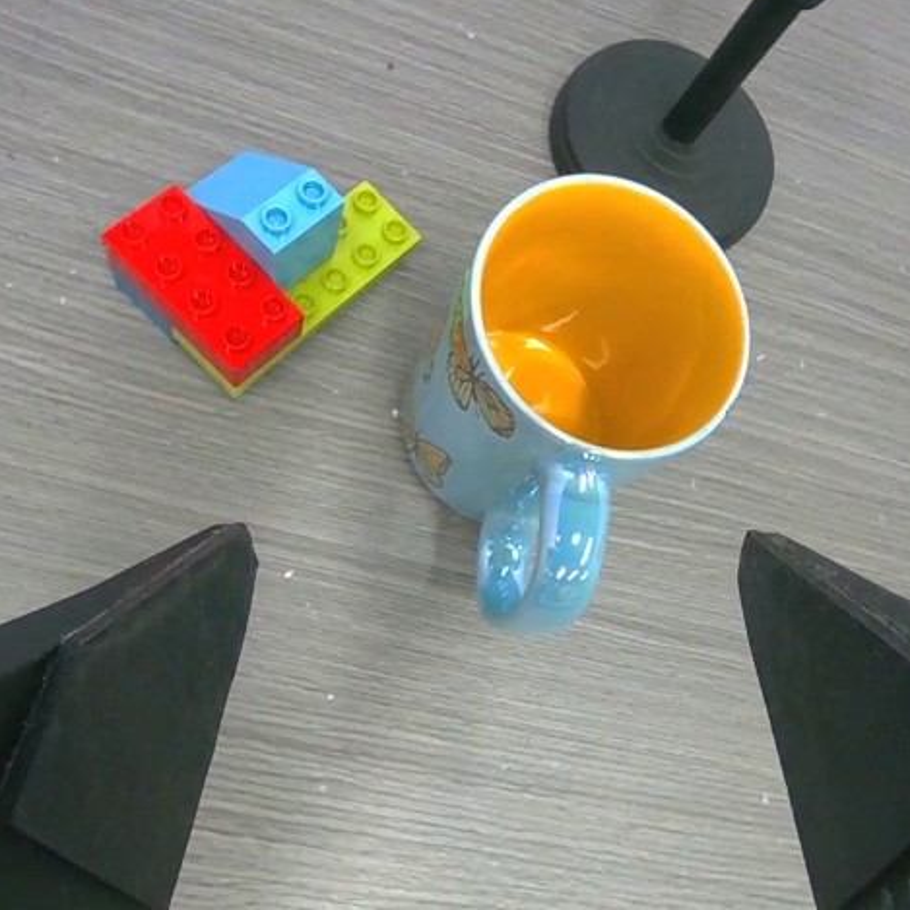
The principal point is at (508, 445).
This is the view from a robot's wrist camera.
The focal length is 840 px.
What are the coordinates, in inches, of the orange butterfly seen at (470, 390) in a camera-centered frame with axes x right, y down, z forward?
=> [-0.4, -0.6, 9.1]
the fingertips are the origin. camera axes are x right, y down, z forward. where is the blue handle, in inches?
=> [0.5, 0.1, 3.1]
